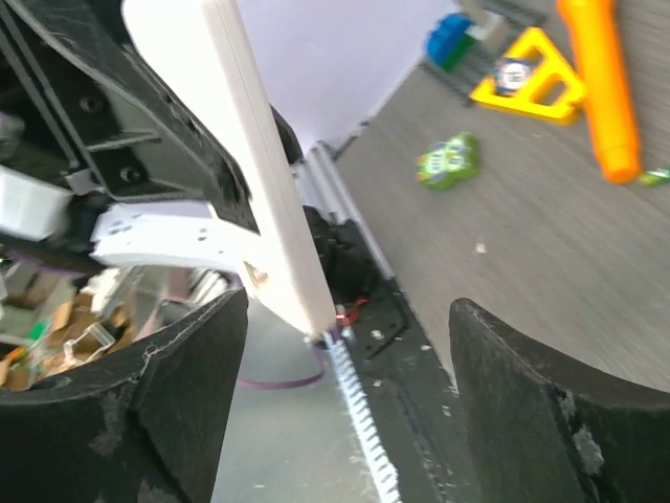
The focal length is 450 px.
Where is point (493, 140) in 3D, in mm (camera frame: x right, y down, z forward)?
(174, -121, 488)

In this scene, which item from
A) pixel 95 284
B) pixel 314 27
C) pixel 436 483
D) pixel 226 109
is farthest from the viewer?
pixel 95 284

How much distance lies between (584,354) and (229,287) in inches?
24.85

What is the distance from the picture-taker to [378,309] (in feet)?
1.714

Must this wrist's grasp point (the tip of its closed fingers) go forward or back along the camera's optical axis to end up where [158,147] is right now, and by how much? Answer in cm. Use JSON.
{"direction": "forward", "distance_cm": 1.9}

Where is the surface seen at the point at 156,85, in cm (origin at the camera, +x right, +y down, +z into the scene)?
(-5.9, -5.5, 15.1)

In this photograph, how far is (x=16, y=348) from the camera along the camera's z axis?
3.887 metres

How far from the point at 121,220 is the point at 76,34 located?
0.392m

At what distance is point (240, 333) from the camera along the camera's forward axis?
0.145 meters

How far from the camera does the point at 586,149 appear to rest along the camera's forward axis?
1.319ft

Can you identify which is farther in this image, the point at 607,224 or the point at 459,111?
the point at 459,111

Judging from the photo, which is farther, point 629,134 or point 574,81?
point 574,81

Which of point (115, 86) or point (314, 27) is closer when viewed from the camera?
point (115, 86)

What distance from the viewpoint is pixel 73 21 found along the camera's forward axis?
0.507 feet

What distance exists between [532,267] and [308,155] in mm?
485

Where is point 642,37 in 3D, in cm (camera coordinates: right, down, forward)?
(28.1, -19.5, 39.7)

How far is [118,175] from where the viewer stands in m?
0.189

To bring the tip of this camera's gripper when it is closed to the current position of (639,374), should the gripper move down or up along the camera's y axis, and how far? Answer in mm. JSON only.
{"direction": "down", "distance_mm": 71}

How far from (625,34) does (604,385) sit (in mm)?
467

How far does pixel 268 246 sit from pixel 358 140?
558 millimetres

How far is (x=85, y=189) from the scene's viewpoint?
0.199 m

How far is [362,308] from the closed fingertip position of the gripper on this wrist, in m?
0.398

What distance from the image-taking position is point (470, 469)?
38.3cm

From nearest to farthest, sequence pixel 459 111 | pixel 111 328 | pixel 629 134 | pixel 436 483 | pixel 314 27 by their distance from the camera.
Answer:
pixel 629 134, pixel 436 483, pixel 459 111, pixel 314 27, pixel 111 328

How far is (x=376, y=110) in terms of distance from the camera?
68.6 cm

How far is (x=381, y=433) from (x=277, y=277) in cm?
35.0

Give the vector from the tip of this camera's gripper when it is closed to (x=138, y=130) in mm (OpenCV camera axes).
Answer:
(-76, -62, 21)
